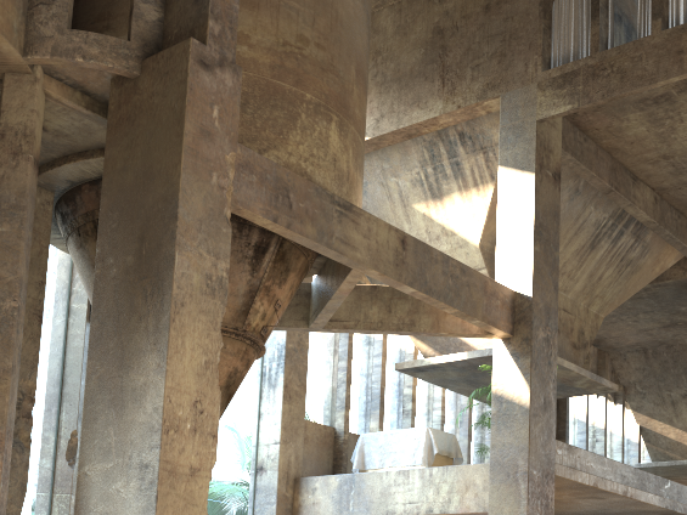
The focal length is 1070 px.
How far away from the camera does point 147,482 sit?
8.45 metres

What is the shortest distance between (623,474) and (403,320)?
4809mm

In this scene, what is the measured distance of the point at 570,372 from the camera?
60.1 feet

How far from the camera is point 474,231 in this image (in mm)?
17621

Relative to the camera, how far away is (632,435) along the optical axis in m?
27.4

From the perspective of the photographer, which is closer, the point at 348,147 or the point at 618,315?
the point at 348,147

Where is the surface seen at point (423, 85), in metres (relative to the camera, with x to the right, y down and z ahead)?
(1.23, -2.57, 17.36)

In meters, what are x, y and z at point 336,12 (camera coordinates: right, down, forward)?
(-0.09, -2.73, 13.08)

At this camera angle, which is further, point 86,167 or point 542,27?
point 542,27

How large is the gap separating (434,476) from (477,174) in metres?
4.85

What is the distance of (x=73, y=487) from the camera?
14.2 meters

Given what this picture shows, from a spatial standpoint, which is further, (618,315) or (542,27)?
(618,315)

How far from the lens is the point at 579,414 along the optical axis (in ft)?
83.2

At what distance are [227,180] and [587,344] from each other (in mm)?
11965

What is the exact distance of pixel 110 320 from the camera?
9369mm

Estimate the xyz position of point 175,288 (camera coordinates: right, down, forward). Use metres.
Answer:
(-1.39, 0.26, 8.96)

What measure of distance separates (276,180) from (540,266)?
505cm

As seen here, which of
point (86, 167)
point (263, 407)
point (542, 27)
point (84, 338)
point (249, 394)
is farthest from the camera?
point (249, 394)

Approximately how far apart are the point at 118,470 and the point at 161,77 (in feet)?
11.4

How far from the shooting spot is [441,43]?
57.0 ft

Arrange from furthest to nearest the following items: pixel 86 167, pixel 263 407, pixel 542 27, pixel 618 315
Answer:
pixel 618 315
pixel 263 407
pixel 542 27
pixel 86 167

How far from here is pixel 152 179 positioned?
952 cm

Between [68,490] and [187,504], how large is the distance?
20.2 ft
